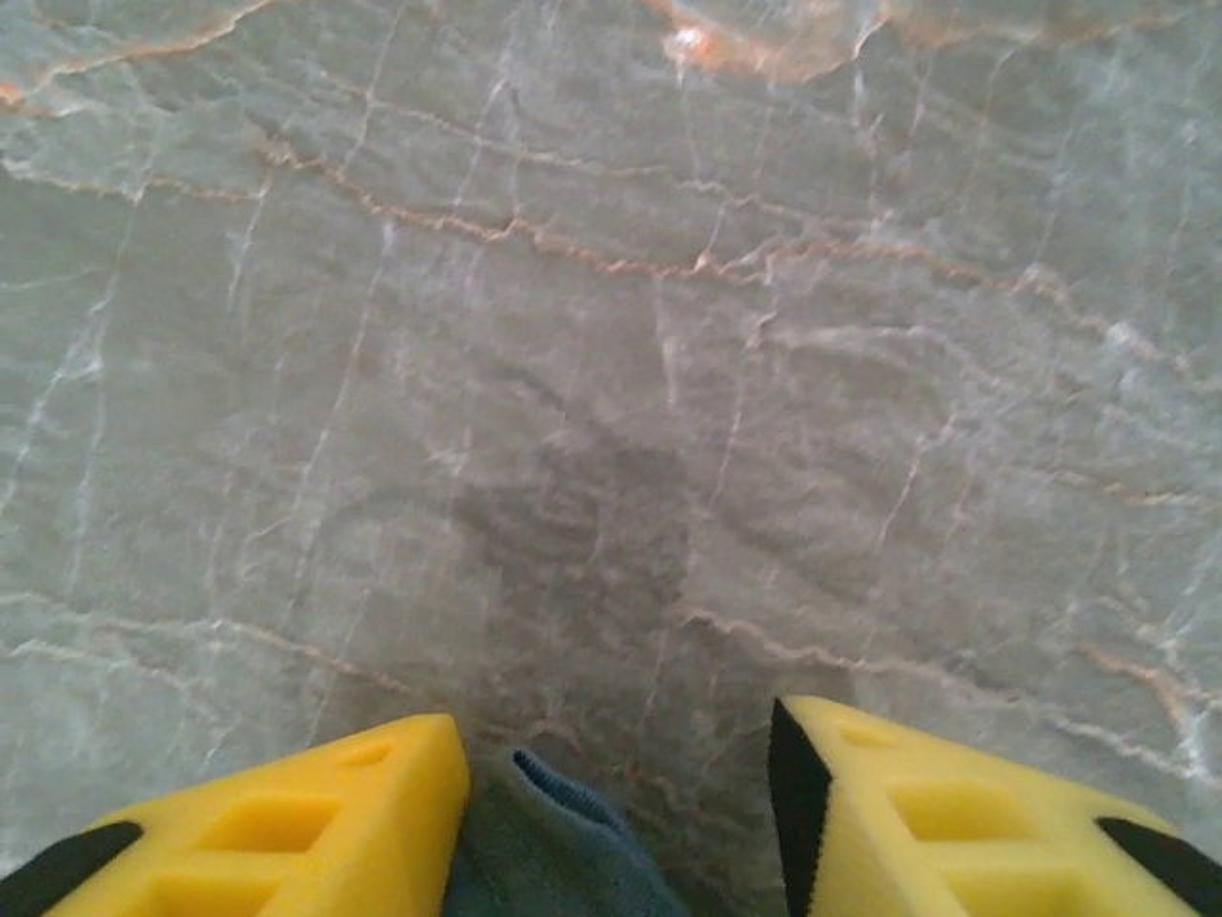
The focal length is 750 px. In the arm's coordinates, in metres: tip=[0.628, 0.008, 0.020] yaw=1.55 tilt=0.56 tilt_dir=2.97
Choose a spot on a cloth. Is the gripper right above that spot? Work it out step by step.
Cloth: pixel (545, 849)
Spot straight below the gripper: (611, 738)
Error right in the picture ~ -0.008 m
Error up in the picture ~ -0.012 m
Picture right, in the arm's axes = (cos(yaw), sin(yaw)) = (cos(1.55), sin(1.55)) = (0.021, 1.000)
Picture up, in the arm's axes = (-sin(yaw), cos(yaw)) = (-1.000, 0.021)
Move = error right * picture right + error up * picture up = -0.008 * (0.021, 1.000) + (-0.012) * (-1.000, 0.021) = (0.012, -0.008) m
New position = tip + move = (0.628, 0.008) + (0.012, -0.008) = (0.640, 0.000) m
Distance to move = sqrt(0.012**2 + (-0.008)**2) = 0.014 m
Lined up (within 0.02 m)? 0.014 < 0.02, so yes
